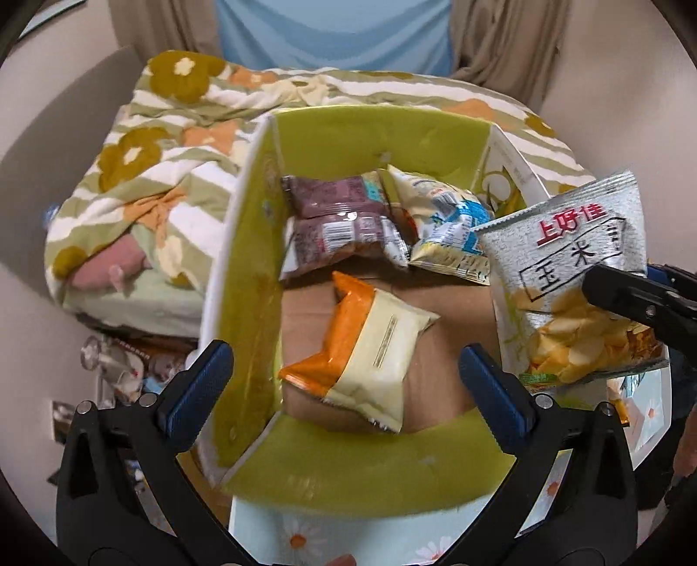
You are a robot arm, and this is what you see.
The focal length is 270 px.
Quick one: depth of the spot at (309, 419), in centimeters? About 19.3 centimeters.
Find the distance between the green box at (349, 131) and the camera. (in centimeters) That's 23.5 centimeters.
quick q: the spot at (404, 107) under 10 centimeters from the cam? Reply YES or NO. NO
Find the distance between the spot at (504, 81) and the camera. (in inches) The spot at (504, 81) sits about 35.7 inches away.
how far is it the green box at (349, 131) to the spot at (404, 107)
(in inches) Roughly 2.4 inches in a straight line.
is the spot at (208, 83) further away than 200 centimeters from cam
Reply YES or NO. NO
